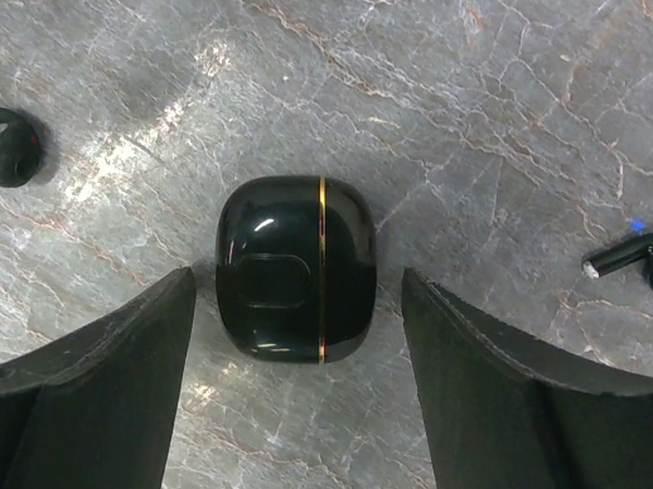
1. Quick sanity check: is the charging case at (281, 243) closer than 2 inches to the end effector tips?
[a] Yes
[b] No
[a]
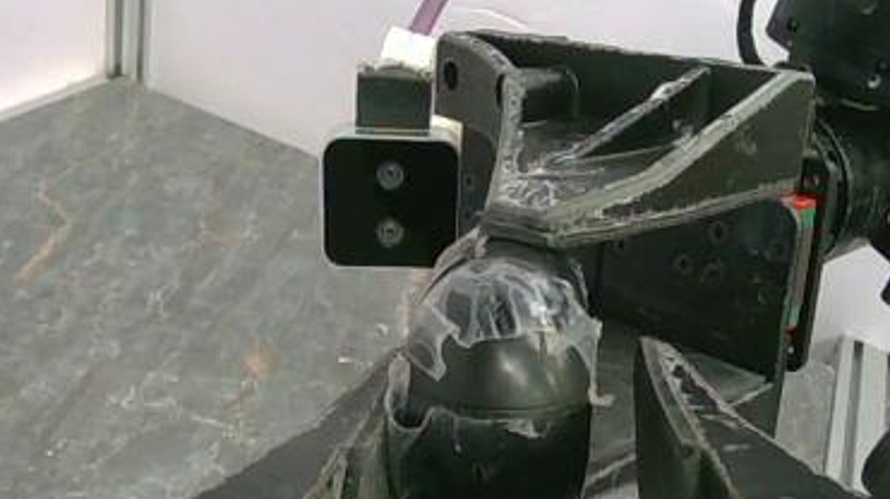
2. Quick sanity check: is the black oval charging case at (488, 392) closer than 1 inch to the end effector tips?
[a] No
[b] Yes
[a]
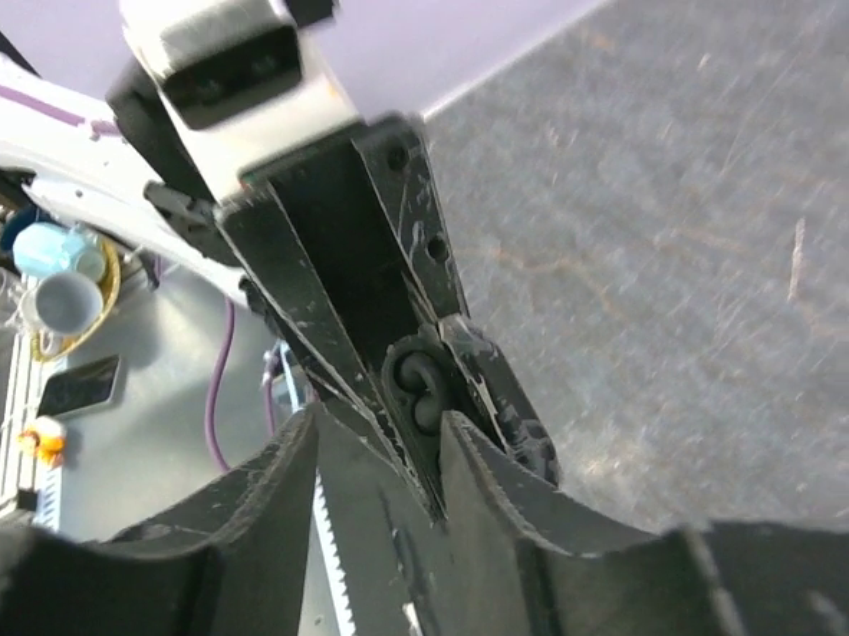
3. Quick sanity check: is the earbud at (421, 385) closer than 2.9 inches to the end effector tips?
[a] No
[b] Yes
[b]
